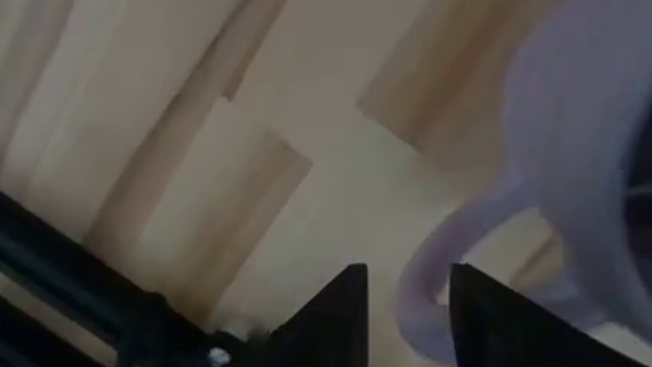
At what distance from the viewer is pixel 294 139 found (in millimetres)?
200

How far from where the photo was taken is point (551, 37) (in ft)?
0.51

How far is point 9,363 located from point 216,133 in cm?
15.2

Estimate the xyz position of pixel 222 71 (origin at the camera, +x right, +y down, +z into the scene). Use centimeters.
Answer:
(-4.0, -4.4, 19.9)

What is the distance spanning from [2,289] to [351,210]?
17.7 cm

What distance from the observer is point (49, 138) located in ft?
0.74

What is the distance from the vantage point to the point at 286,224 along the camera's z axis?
211 millimetres

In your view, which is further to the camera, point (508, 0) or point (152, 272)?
point (152, 272)

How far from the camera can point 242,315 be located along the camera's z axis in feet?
0.75

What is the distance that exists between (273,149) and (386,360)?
0.11m

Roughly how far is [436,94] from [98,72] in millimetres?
137

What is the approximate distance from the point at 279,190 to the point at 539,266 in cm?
11.0

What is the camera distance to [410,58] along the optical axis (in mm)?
180

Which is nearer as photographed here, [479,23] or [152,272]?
[479,23]

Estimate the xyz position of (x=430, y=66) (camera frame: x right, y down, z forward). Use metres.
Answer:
(0.038, -0.042, 0.179)

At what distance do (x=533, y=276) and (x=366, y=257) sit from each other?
6.8 cm

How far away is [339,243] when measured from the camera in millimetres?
208

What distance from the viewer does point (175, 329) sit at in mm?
225

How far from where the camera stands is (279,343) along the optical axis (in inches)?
2.76

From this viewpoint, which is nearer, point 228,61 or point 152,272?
point 228,61

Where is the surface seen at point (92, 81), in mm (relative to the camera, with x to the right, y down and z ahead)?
(-95, -41, 213)
